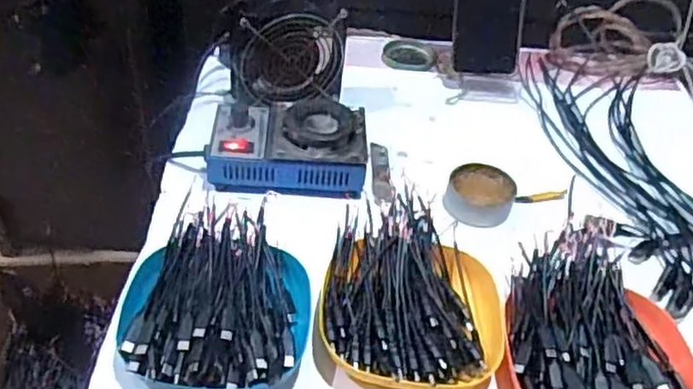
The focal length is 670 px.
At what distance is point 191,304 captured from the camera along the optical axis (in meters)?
0.478

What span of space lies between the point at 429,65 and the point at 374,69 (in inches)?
2.92

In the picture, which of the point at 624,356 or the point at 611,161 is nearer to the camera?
the point at 624,356

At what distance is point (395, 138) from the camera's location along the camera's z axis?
0.713 m

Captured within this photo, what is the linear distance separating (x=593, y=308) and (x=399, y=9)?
0.429 m

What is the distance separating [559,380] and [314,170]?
28.1cm

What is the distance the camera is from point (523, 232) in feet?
1.870

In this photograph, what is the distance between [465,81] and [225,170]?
33.6 cm

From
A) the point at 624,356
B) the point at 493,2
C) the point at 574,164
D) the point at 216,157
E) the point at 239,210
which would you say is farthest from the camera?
the point at 493,2

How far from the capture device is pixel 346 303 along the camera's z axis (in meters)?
0.510

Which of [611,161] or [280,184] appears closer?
[280,184]

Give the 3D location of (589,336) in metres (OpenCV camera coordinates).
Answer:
(0.178, 0.105, 0.497)

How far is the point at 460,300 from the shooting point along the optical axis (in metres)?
0.526

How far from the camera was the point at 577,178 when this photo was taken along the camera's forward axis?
2.275ft

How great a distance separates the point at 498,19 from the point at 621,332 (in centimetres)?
41.6

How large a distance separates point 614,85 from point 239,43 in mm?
452

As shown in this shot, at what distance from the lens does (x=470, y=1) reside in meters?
0.782

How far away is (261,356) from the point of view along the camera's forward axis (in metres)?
0.469

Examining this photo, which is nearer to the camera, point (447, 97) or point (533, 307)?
point (533, 307)

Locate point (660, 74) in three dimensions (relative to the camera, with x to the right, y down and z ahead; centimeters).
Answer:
(38.7, -14.7, 84.7)

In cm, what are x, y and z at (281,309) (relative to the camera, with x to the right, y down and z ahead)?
(-5.0, 8.9, 50.7)

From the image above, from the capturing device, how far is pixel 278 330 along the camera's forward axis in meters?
0.492

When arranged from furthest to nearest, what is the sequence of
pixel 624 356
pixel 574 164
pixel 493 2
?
pixel 493 2
pixel 574 164
pixel 624 356
